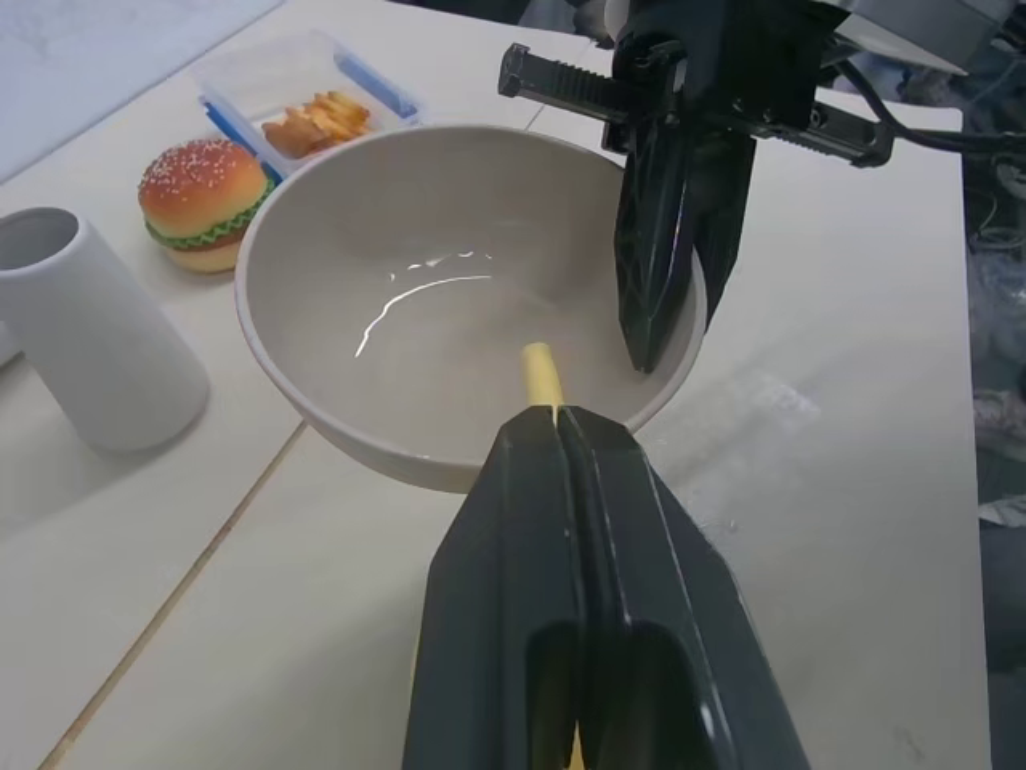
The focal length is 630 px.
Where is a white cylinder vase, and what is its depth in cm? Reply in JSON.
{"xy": [80, 329], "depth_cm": 28.6}
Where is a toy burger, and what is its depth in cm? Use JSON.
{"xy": [201, 201], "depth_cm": 38.5}
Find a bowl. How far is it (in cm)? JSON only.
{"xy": [467, 295], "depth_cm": 21.0}
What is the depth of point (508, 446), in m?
0.076
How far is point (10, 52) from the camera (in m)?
0.504
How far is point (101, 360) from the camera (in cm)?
29.9
